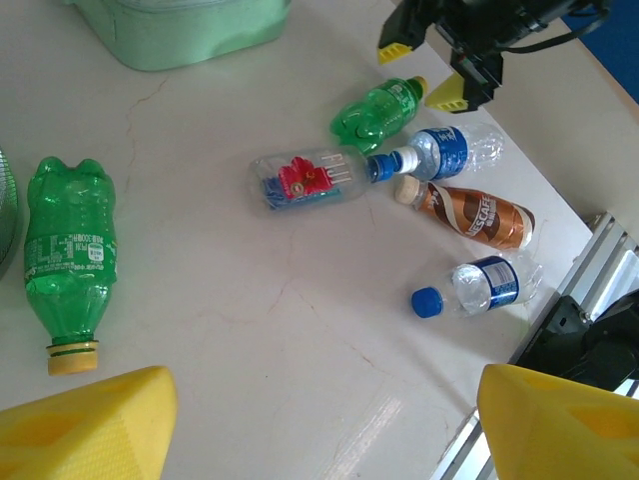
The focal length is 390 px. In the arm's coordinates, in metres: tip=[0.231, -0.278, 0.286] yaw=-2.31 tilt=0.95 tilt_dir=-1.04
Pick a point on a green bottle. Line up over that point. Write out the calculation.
Green bottle: at (68, 255)
Spot straight below the gripper: (205, 414)
Offset right in the image ≈ -0.111 m
Offset up in the image ≈ 0.100 m
Image right, in the arm's axes = (cos(yaw), sin(yaw)) = (cos(-2.31), sin(-2.31)) = (-0.674, -0.739)
Image up, in the arm's axes = (-sin(yaw), cos(yaw)) = (0.739, -0.674)
Move = offset right × image right + offset up × image up = -0.111 × (-0.674, -0.739) + 0.100 × (0.739, -0.674) = (0.149, 0.015) m
Goal = tip + move = (0.231, -0.278) + (0.149, 0.015) = (0.380, -0.263) m
Length of the move = √(0.149² + 0.015²) = 0.150 m
Already lined up (within 0.02 m)? 0.150 ≥ 0.02, so no
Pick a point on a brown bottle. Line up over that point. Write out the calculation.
Brown bottle: at (474, 214)
Spot straight below the gripper: (205, 414)
Offset right in the image ≈ 0.272 m
Offset up in the image ≈ 0.208 m
Image right, in the arm's axes = (cos(yaw), sin(yaw)) = (cos(-2.31), sin(-2.31)) = (-0.674, -0.739)
Image up, in the arm's axes = (-sin(yaw), cos(yaw)) = (0.739, -0.674)
Move = offset right × image right + offset up × image up = 0.272 × (-0.674, -0.739) + 0.208 × (0.739, -0.674) = (-0.030, -0.341) m
Goal = tip + move = (0.231, -0.278) + (-0.030, -0.341) = (0.201, -0.619) m
Length of the move = √((-0.030)² + (-0.341)²) = 0.342 m
Already lined up (within 0.02 m)? 0.342 ≥ 0.02, so no
